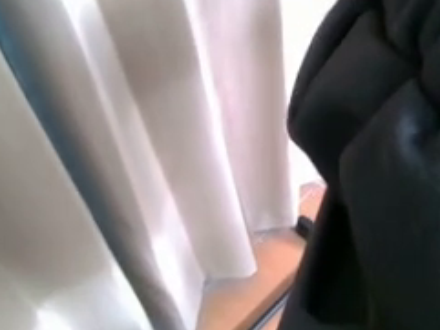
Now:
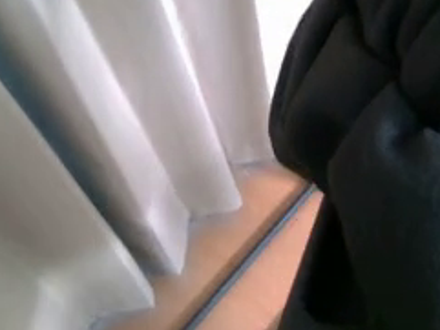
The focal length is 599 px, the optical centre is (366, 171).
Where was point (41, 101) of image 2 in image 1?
[83, 163]
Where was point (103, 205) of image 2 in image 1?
[125, 263]
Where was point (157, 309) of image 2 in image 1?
out of view
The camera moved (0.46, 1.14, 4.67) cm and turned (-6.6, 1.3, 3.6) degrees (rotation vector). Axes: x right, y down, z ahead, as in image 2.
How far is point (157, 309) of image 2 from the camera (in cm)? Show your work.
In image 1: out of view, so can't triangulate
Depth by eye: about 128.6 cm
